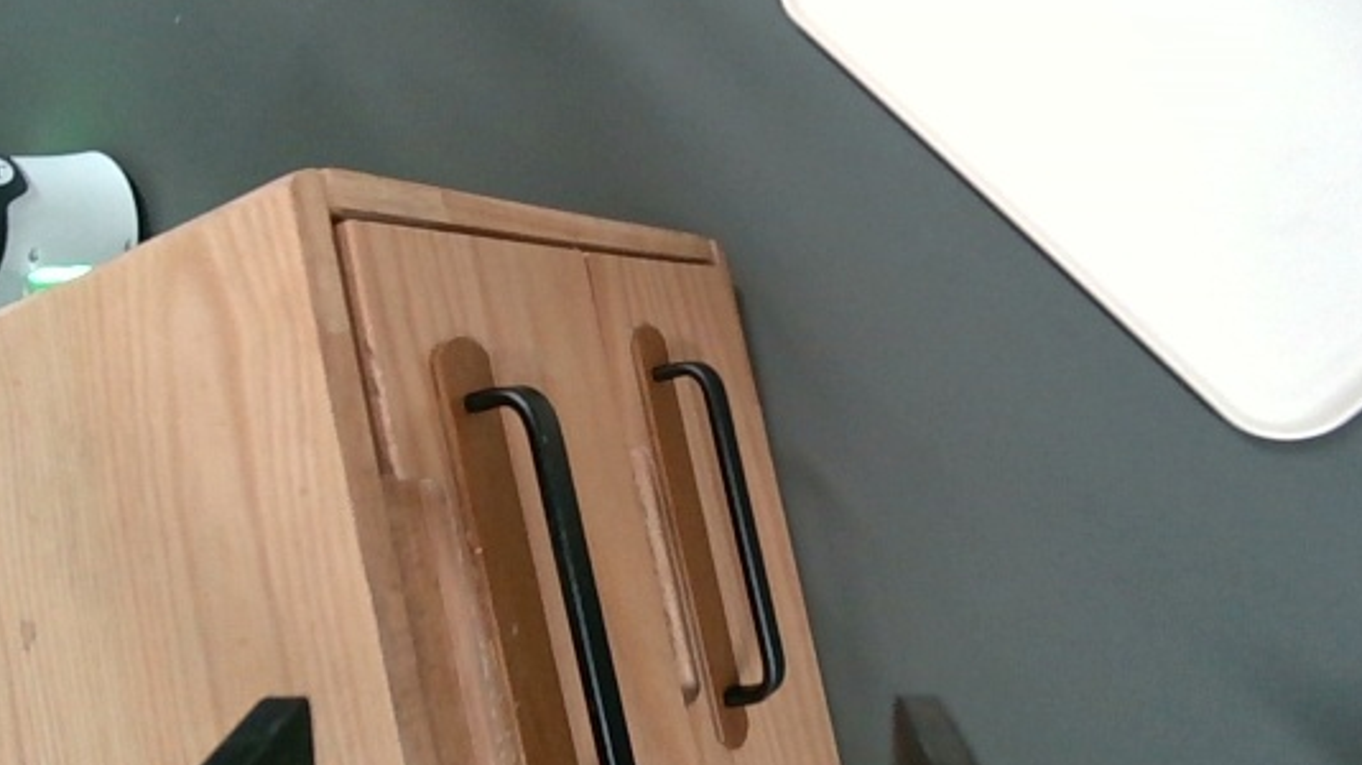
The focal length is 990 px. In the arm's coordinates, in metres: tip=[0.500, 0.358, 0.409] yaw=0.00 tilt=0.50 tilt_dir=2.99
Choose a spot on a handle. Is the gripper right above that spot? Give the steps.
Handle: at (740, 694)
Where the gripper would land: (1022, 429)
Error right in the picture ≈ -0.107 m
Error up in the picture ≈ -0.117 m
Picture right, in the arm's axes = (cos(yaw), sin(yaw)) = (cos(0.00), sin(0.00)) = (1.000, 0.000)
Picture up, in the arm's axes = (-sin(yaw), cos(yaw)) = (0.000, 1.000)
Move = error right × picture right + error up × picture up = -0.107 × (1.000, 0.000) + (-0.117) × (0.000, 1.000) = (-0.107, -0.117) m
New position = tip + move = (0.500, 0.358) + (-0.107, -0.117) = (0.393, 0.241) m
Distance to move = √((-0.107)² + (-0.117)²) = 0.159 m
Lined up (within 0.02 m)? 0.159 ≥ 0.02, so no
